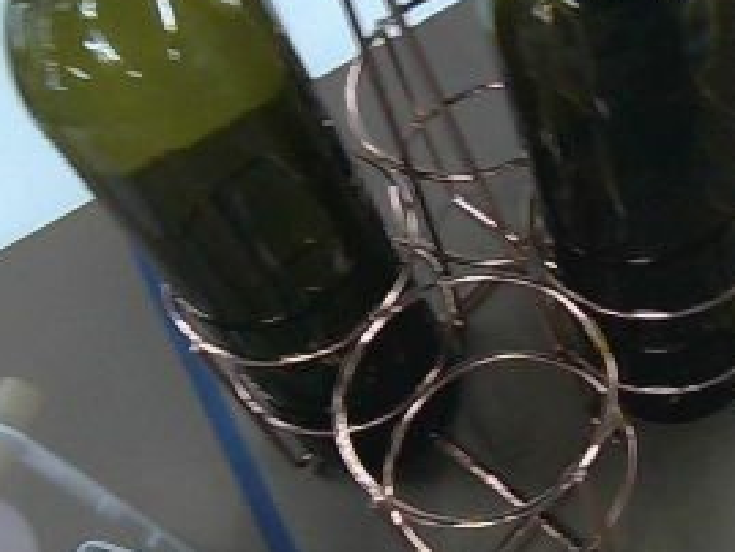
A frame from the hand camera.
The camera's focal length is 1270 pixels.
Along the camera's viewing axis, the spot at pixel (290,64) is 37.2 cm out.
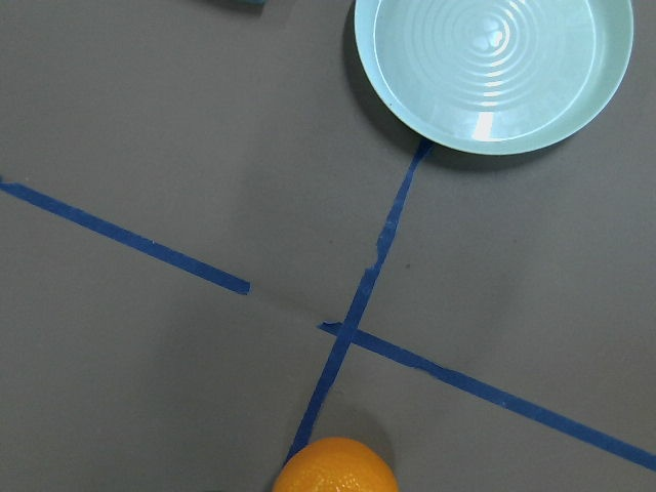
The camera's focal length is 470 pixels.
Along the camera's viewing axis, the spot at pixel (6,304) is 32.6 cm out.
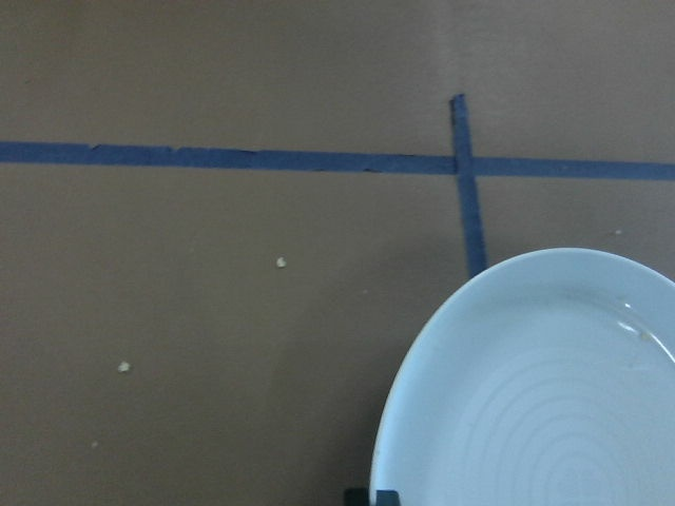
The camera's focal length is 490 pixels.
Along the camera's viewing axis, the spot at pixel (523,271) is 18.7 cm out.
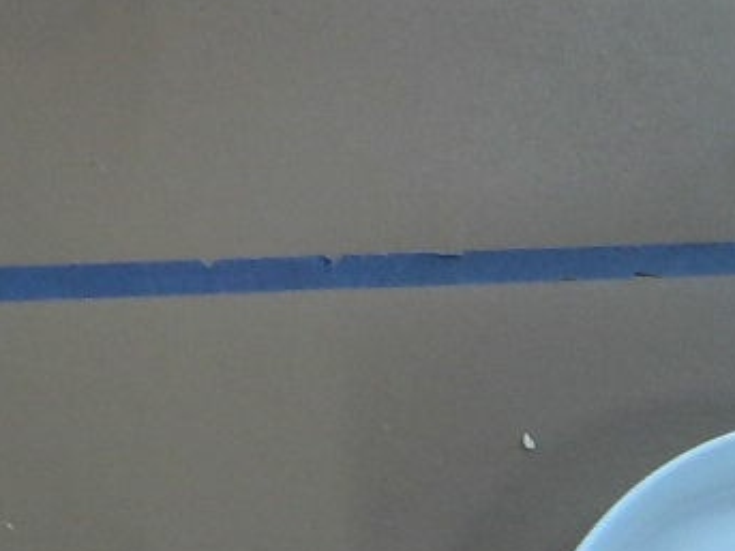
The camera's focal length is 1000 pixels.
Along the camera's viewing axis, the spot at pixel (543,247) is 27.8 cm out.
